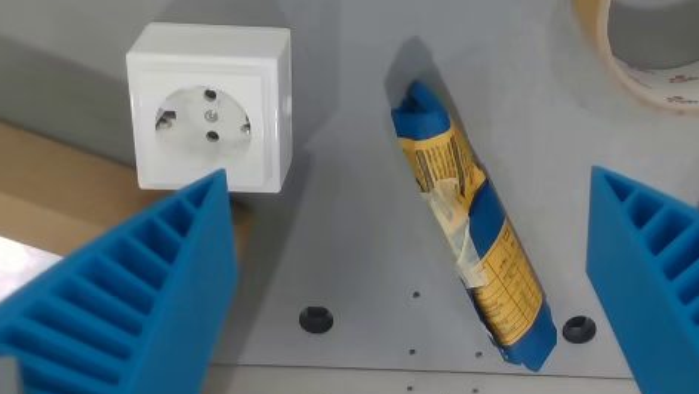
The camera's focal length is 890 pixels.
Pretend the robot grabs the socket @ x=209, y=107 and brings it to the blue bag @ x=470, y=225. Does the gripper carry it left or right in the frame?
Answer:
Right.
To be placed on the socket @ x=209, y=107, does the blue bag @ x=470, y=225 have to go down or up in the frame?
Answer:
Up.
